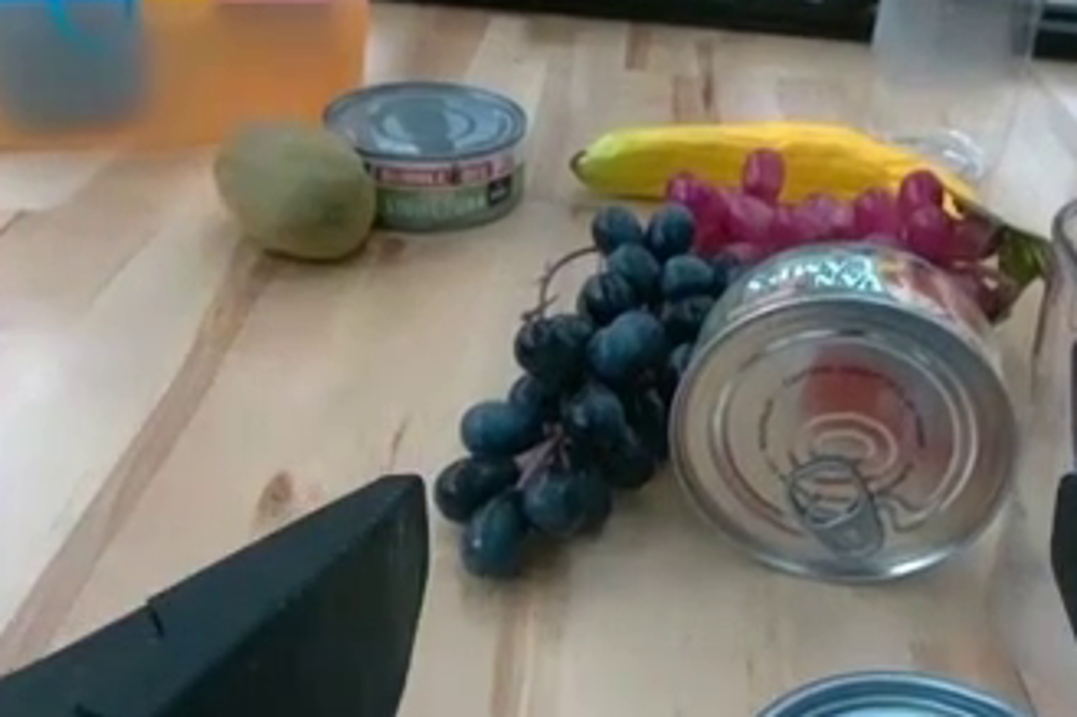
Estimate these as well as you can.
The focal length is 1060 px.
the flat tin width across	6 cm
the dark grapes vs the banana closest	the dark grapes
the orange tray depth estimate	45 cm
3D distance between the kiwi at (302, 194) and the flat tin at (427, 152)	5 cm
